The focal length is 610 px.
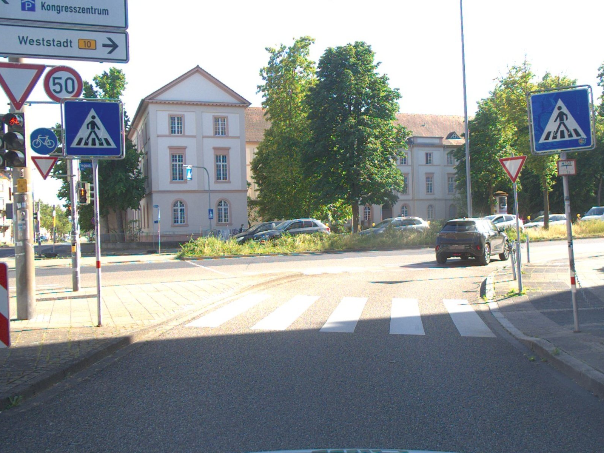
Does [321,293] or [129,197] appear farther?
[129,197]

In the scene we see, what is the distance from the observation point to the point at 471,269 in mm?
18967

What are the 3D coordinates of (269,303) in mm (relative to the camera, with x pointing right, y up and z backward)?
(-615, -1388, -11561)

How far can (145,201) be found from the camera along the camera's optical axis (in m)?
62.3

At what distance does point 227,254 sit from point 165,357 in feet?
64.3

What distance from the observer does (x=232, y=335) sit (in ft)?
27.4

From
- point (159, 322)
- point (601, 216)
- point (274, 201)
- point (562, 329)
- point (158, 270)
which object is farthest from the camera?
point (274, 201)

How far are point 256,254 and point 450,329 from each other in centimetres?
1853

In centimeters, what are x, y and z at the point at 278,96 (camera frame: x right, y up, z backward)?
(-224, 1179, -5789)

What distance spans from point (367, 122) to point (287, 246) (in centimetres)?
2516

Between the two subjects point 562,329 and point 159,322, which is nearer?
point 562,329

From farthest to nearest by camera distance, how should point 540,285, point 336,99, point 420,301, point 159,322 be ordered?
point 336,99 → point 540,285 → point 420,301 → point 159,322

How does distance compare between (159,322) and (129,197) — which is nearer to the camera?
(159,322)

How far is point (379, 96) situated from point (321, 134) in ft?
19.2

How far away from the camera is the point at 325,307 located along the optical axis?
36.7 ft

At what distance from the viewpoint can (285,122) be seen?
59.4 metres

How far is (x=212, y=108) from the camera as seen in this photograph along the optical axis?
57.6 metres

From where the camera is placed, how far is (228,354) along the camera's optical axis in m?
7.15

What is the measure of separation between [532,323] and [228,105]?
5114cm

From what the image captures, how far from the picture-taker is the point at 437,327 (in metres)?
9.04

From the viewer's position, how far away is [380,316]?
10210 mm

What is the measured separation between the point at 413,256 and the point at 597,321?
1616 centimetres

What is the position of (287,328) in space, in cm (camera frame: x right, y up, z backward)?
(-21, -142, -893)
